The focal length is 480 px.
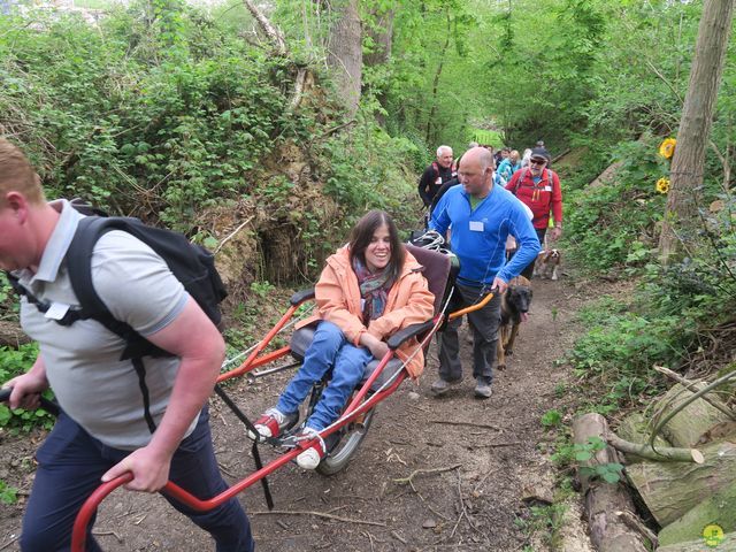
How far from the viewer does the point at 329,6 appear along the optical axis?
8.73 metres

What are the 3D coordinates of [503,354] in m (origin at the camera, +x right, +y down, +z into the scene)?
(1.53, 0.89, 5.49)

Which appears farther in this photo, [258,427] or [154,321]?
[258,427]

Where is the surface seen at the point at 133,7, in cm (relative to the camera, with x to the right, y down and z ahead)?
(-410, -470, 846)

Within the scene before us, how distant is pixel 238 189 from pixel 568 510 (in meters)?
4.88

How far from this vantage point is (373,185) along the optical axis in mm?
7648

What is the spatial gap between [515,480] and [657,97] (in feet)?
28.2

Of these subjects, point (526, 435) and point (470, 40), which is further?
point (470, 40)

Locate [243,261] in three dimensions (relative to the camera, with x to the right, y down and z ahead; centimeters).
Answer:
(-146, -17, 568)

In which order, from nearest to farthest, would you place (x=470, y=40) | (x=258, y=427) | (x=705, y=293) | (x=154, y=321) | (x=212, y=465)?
(x=154, y=321) → (x=212, y=465) → (x=258, y=427) → (x=705, y=293) → (x=470, y=40)

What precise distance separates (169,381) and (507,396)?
380 centimetres

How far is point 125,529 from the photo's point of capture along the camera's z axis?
118 inches

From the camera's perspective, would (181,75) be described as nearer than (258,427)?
No

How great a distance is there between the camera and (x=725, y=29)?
209 inches

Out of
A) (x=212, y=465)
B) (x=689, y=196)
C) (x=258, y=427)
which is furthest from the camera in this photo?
(x=689, y=196)

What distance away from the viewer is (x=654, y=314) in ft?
15.8

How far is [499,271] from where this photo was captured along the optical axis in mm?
4051

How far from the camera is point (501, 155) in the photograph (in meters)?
14.1

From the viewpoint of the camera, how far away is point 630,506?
283 cm

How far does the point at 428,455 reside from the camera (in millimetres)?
3777

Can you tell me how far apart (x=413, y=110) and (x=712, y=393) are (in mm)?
18084

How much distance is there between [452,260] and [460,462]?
159cm

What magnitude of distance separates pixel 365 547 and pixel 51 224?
8.20 feet
